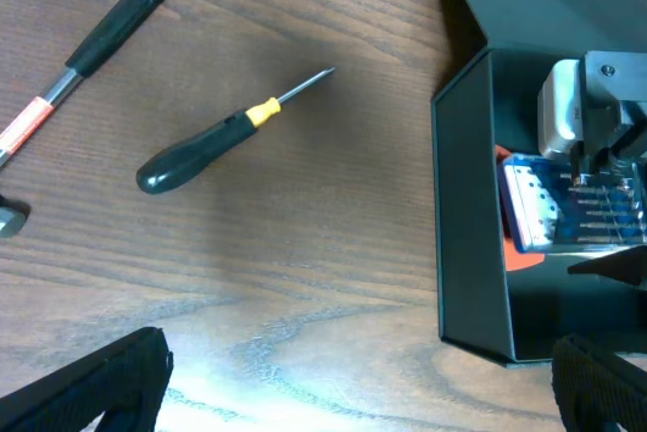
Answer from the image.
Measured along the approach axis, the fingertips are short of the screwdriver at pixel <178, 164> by 15.6 centimeters.
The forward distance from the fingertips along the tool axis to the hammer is 12.0 centimeters.
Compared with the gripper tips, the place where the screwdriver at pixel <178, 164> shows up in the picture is higher.
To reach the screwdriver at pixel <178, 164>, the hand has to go left.
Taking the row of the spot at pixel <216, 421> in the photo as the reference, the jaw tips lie above it.
